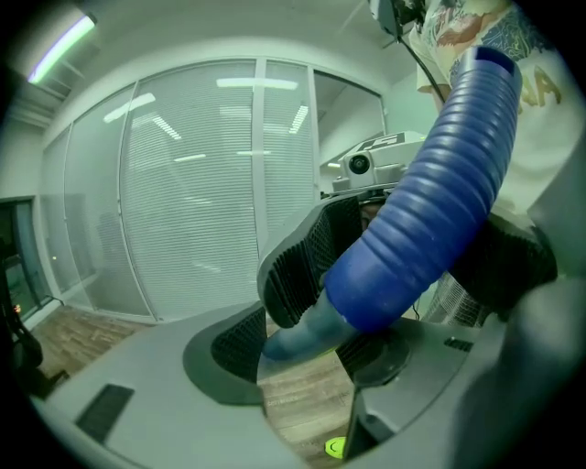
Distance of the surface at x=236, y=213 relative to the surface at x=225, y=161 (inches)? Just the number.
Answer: 15.9
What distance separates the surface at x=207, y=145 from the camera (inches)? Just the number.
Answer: 32.3
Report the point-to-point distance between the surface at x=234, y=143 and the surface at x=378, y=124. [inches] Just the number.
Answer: 89.1
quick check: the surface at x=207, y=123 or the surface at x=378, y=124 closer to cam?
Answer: surface at x=207, y=123
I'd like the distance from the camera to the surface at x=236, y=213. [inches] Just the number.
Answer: 38.8
